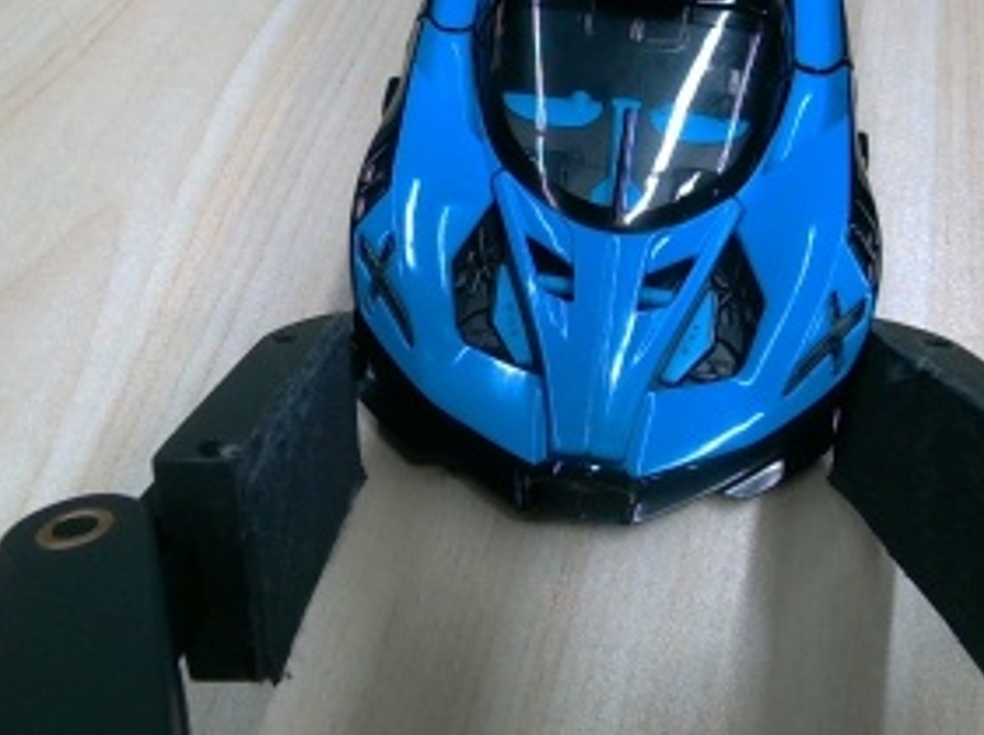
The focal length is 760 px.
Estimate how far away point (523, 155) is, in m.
0.088
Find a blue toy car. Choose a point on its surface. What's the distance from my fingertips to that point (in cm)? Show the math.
Where the fingertips would meet: pixel (597, 365), depth ≈ 11.4 cm
Blue toy car: pixel (618, 253), depth ≈ 8.3 cm
Ahead = object depth − fingertip depth = 8.3 − 11.4 = -3.1 cm
Right of the fingertips ≈ 0.0 cm
Down from the fingertips ≈ -1.4 cm
Total distance = √(ahead² + right² + down²) = √((-3.1)² + 0.0² + (-1.4)²) = 3.4 cm
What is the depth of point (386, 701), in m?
0.093
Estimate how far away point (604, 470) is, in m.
0.078
